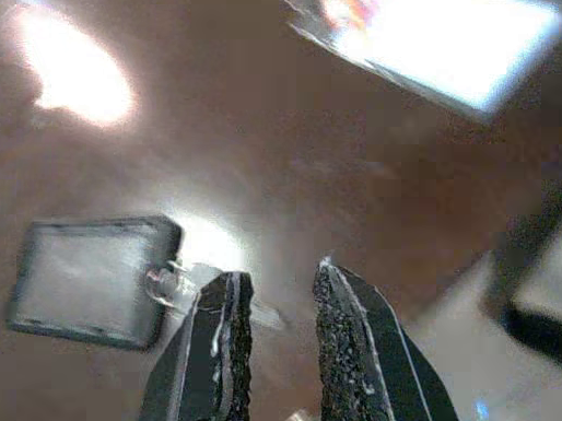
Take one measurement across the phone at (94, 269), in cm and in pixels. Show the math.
True size ≈ 6.9 cm
Edges: (82, 341), (104, 218)
Size in pixels = √((104 − 82)² + (341 − 218)²) = 125 px
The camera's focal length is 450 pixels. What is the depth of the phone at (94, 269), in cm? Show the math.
Distance = focal length × true size / size in pixels = 450 × 6.9 / 125 = 24.8 cm
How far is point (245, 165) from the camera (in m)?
0.236
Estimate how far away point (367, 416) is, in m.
0.069
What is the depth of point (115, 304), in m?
0.232
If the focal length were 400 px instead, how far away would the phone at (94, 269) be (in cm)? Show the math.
Distance = focal length × true size / size in pixels = 400 × 6.9 / 125 = 22.1 cm
